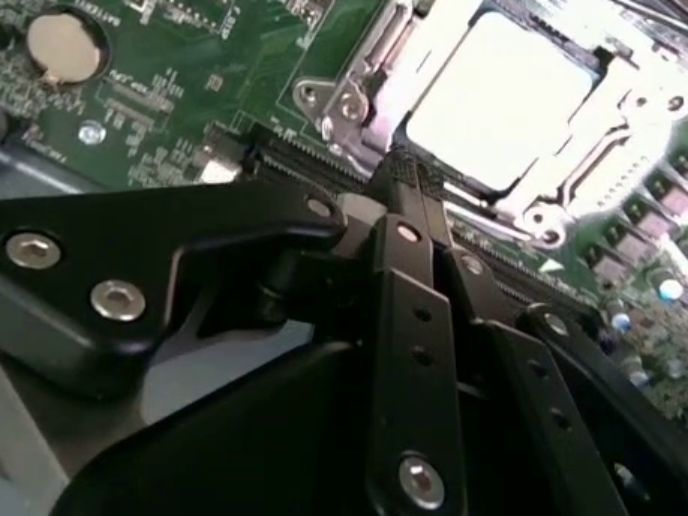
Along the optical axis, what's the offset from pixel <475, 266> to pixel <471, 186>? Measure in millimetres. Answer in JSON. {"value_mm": 62}
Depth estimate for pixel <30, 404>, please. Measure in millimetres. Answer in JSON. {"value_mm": 68}
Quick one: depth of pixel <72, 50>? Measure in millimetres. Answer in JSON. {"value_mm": 165}
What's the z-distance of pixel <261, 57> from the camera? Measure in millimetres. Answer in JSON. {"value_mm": 170}
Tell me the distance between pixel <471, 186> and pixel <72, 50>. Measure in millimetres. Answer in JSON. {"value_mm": 124}
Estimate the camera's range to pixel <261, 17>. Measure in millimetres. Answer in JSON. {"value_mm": 164}
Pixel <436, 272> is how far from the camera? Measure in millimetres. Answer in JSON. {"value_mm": 122}
